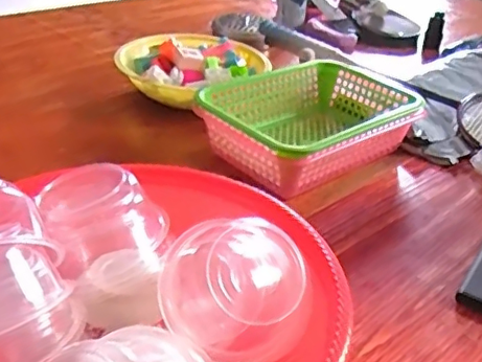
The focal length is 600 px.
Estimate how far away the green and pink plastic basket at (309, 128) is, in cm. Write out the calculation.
Opposite edges: (212, 149), (424, 100)
True size: about 32.5 cm
Apparent size = sqrt((424 - 212)^2 + (149 - 100)^2) = 218 px
Distance from the camera = focal length * true size / apparent size = 600 * 32.5 / 218 = 89.4 cm
